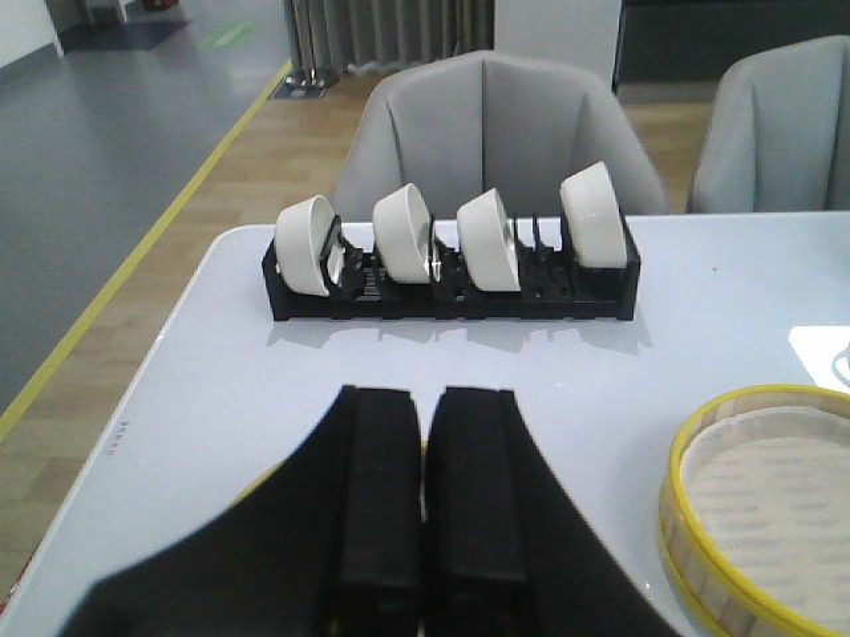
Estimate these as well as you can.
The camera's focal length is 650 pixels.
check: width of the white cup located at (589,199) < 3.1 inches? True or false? True
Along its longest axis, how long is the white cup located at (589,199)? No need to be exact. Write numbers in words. Four inches
